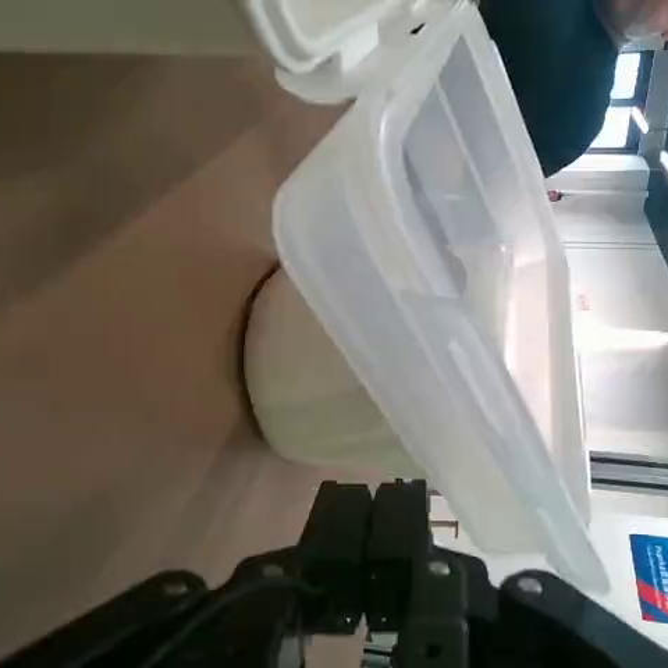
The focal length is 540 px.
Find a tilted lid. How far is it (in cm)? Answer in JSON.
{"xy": [451, 299], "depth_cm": 10.4}
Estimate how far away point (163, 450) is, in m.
0.229
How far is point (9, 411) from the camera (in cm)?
15.6
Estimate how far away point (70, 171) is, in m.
0.174
